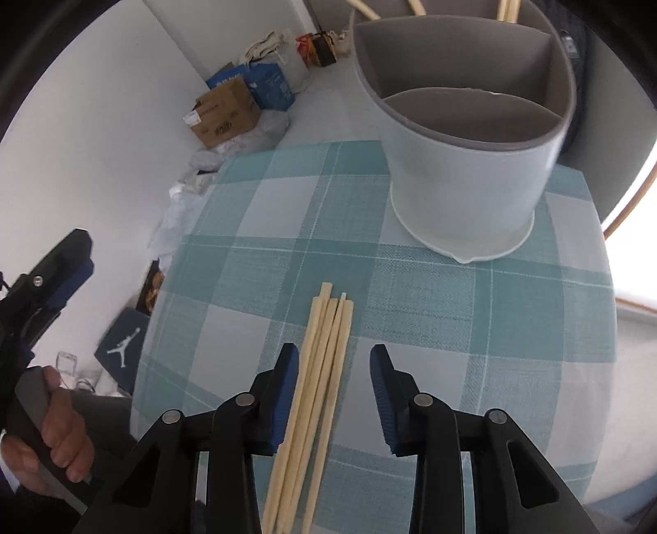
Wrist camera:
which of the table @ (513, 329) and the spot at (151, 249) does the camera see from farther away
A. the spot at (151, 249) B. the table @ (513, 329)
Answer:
A. the spot at (151, 249)
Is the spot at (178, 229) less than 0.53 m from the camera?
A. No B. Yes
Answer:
A. No
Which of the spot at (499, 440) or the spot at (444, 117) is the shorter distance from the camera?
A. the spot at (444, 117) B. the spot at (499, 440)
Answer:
B. the spot at (499, 440)
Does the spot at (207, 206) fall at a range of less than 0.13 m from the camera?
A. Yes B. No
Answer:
B. No
